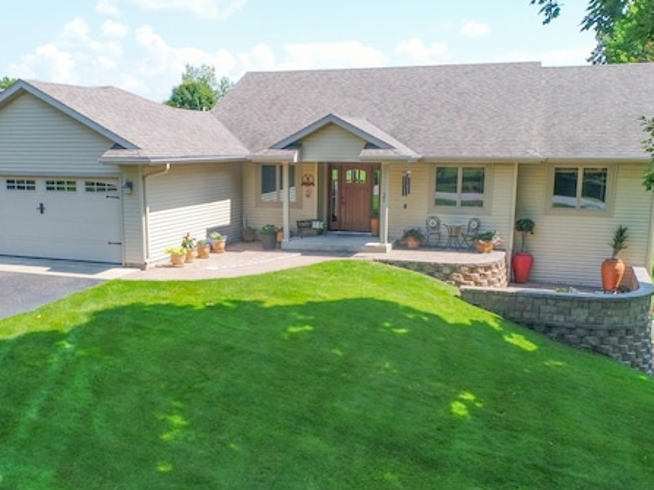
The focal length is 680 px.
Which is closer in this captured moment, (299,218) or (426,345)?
(426,345)

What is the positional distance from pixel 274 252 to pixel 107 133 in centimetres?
574

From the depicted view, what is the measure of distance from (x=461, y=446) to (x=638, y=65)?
59.5 feet

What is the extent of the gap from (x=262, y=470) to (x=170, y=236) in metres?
10.9

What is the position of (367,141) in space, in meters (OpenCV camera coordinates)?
(1.07, -2.73, 18.30)

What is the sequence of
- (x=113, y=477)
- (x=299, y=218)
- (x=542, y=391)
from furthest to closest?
(x=299, y=218) > (x=542, y=391) > (x=113, y=477)

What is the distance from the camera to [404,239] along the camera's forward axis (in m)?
19.8

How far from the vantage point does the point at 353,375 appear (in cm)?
1017

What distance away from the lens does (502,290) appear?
1554 centimetres

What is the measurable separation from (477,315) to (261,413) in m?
7.53

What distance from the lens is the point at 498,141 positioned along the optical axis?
63.4 ft

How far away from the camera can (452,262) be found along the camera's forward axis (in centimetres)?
1713

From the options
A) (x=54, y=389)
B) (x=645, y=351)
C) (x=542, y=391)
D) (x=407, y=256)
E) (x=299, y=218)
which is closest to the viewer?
(x=54, y=389)

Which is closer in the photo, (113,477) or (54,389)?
(113,477)

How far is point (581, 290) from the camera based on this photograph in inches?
732

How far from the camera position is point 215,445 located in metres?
7.80

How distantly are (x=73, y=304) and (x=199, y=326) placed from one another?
112 inches

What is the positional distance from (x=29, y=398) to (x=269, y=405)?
3130 mm

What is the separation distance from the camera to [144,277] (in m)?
15.1

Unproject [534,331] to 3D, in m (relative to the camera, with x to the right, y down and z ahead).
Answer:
(4.57, 1.91, 15.25)

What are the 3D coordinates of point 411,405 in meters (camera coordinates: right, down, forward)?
(1.17, 2.23, 9.41)

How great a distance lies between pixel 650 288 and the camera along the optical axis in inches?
613

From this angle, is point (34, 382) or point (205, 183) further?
point (205, 183)
